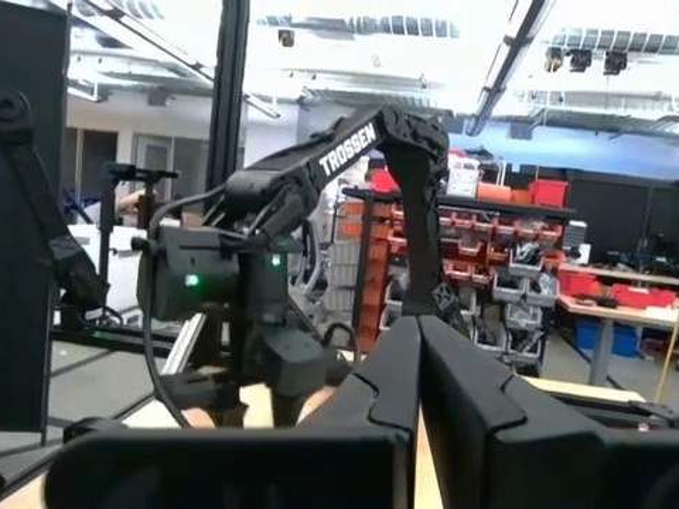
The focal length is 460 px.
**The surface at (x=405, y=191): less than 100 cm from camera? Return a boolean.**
True

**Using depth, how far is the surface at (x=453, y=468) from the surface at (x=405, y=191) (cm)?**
Roughly 56.0 cm

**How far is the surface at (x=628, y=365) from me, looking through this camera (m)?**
Roughly 3.414 m

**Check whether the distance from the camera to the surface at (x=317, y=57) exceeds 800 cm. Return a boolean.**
False

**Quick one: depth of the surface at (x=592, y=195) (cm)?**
Roughly 414.6 cm

